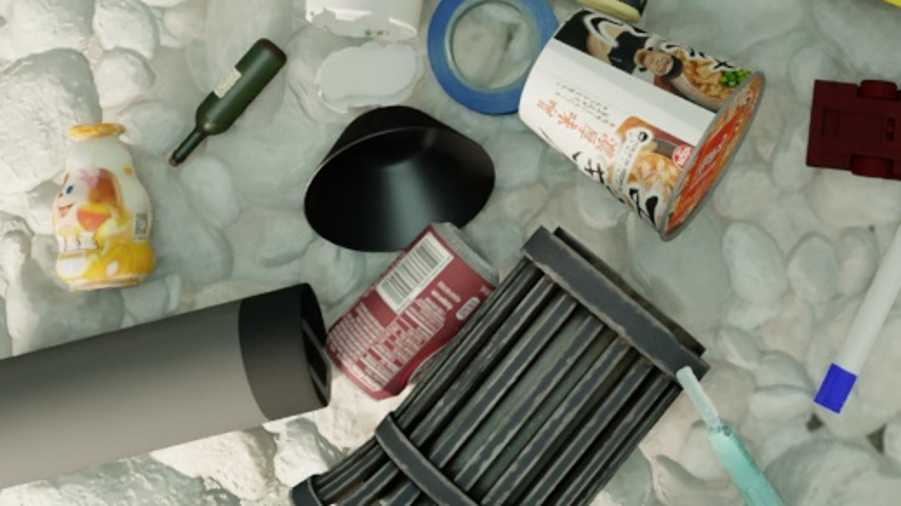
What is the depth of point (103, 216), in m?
1.020
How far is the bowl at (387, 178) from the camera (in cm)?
103.9
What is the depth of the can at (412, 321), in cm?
103.7
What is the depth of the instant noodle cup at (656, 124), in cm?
102.3
